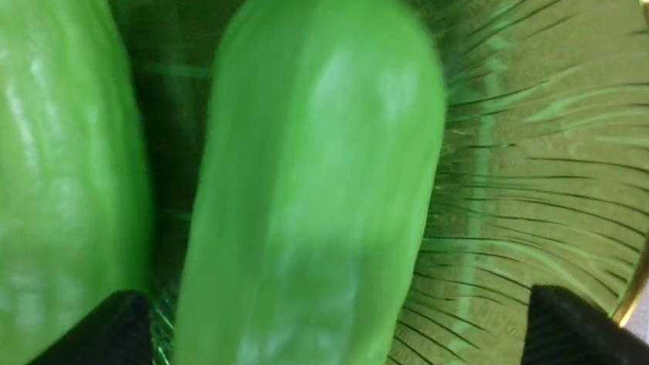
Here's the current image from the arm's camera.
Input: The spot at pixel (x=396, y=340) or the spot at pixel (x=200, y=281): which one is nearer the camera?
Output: The spot at pixel (x=200, y=281).
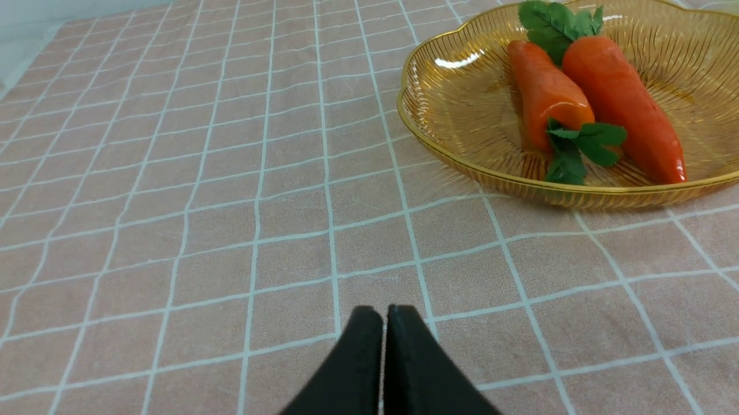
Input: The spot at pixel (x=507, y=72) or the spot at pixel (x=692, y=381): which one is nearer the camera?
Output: The spot at pixel (x=692, y=381).
